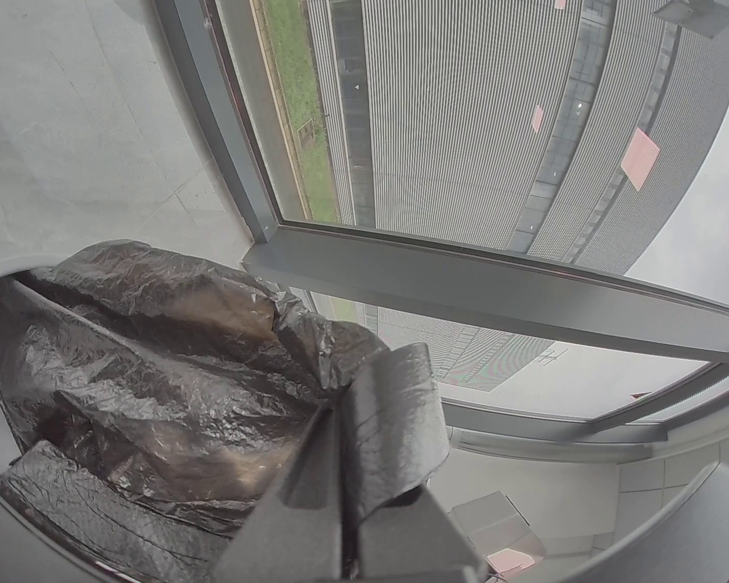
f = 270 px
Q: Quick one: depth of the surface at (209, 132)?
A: About 40.4 centimeters
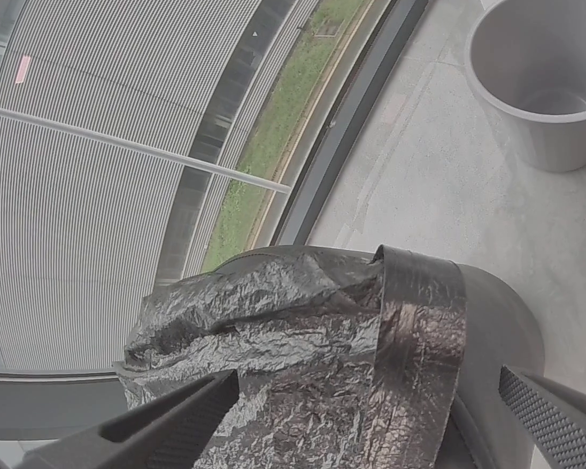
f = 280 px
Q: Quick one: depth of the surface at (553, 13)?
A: About 20.0 centimeters
